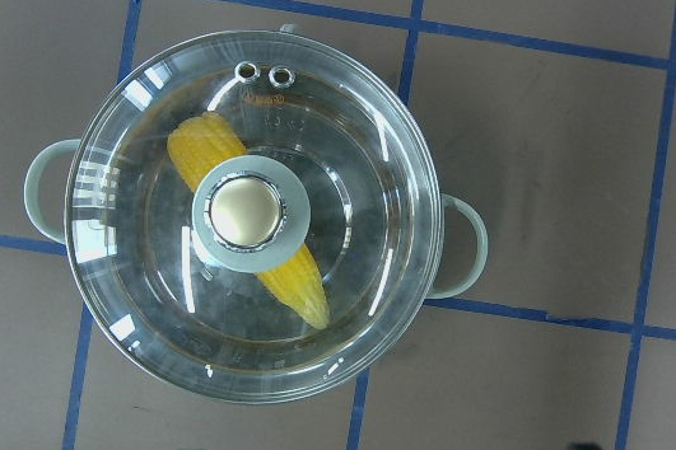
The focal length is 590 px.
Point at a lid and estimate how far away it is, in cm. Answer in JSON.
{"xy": [354, 159], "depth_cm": 42.5}
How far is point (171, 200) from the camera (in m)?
0.423
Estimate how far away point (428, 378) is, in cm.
51.9
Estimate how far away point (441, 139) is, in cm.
51.8
